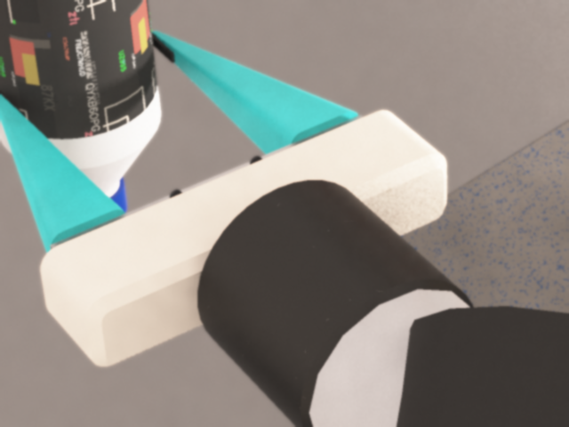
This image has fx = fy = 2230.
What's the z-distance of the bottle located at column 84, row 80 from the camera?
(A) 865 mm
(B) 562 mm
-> (A) 865 mm
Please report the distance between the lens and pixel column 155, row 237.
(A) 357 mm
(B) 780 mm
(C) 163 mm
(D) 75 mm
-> (B) 780 mm
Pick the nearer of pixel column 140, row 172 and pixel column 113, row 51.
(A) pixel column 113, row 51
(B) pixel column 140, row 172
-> (A) pixel column 113, row 51
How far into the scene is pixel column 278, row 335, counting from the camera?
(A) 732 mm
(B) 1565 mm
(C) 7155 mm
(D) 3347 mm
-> (A) 732 mm
